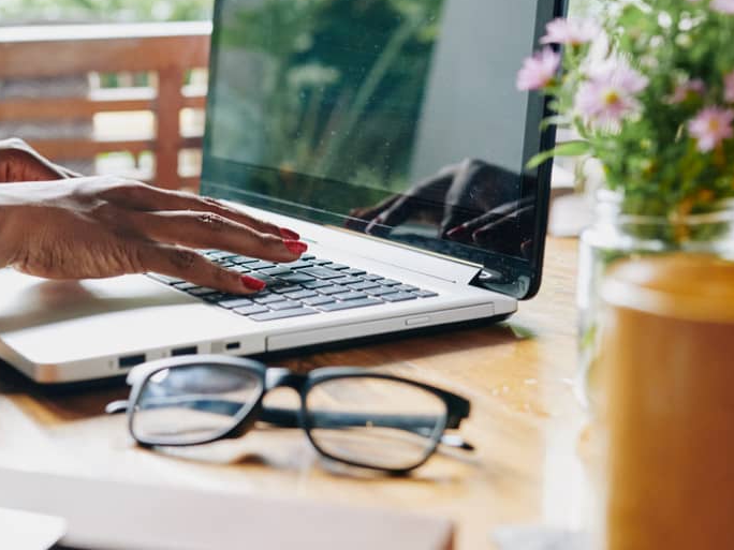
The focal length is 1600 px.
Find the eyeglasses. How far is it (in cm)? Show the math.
Pixel: (322, 410)
Edge pixels: (109, 404), (459, 424)
Size in pixels = √((459 − 109)² + (424 − 404)²) = 351 px
Actual size ≈ 14.3 cm
Depth = focal length × actual size ÷ size in pixels = 1600 × 14.3 ÷ 351 = 65.2 cm
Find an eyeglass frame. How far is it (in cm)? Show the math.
Pixel: (289, 416)
Edge pixels: (107, 404), (465, 418)
Size in pixels = √((465 − 107)² + (418 − 404)²) = 358 px
Actual size ≈ 14.6 cm
Depth = focal length × actual size ÷ size in pixels = 1600 × 14.6 ÷ 358 = 65.3 cm
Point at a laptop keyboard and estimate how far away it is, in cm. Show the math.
Pixel: (298, 286)
Edge pixels: (150, 276), (436, 295)
Size in pixels = √((436 − 150)² + (295 − 276)²) = 287 px
Actual size ≈ 14.6 cm
Depth = focal length × actual size ÷ size in pixels = 1600 × 14.6 ÷ 287 = 81.4 cm
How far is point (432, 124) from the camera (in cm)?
86.8
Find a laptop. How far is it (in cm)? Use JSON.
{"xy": [356, 99], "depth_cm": 93.6}
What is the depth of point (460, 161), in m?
0.84
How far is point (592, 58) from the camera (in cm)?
63.8
